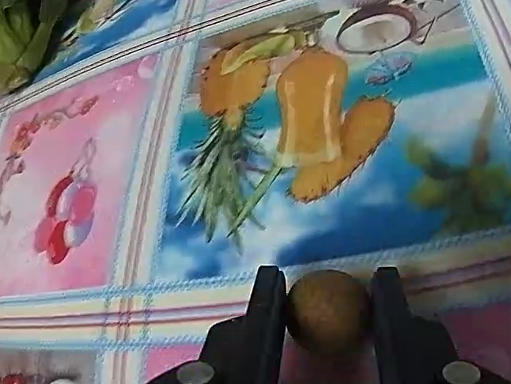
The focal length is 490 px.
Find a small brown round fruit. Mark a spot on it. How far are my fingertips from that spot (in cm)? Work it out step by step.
Where the fingertips would meet: pixel (331, 289), depth ≈ 12.9 cm
Small brown round fruit: pixel (326, 310), depth ≈ 11.0 cm
Ahead = object depth − fingertip depth = 11.0 − 12.9 = -1.9 cm
Right of the fingertips ≈ -0.1 cm
Down from the fingertips ≈ 0.0 cm
Straight-line distance = √(ahead² + right² + down²) = √((-1.9)² + (-0.1)² + 0.0²) = 1.9 cm
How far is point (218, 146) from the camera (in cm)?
18.4
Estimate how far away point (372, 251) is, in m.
0.140
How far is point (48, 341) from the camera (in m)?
0.157
